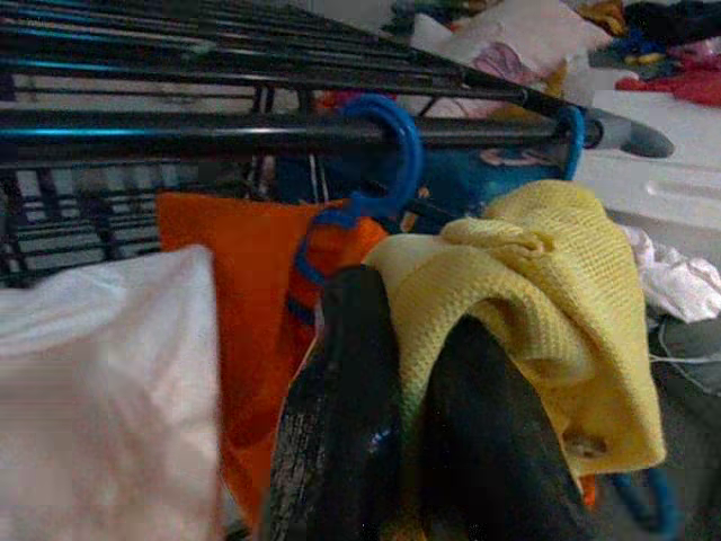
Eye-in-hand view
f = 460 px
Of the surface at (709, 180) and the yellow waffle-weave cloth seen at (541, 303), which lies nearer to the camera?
The yellow waffle-weave cloth seen at (541, 303).
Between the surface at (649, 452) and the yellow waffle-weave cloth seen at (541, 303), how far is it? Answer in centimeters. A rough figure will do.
Around 5 centimeters.
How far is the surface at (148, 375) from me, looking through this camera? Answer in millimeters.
Somewhere near 259 millimeters.
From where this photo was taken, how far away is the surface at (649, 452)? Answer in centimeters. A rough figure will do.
Depth: 9 centimeters.
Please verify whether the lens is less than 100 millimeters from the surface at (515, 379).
yes
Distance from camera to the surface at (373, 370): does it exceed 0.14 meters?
no
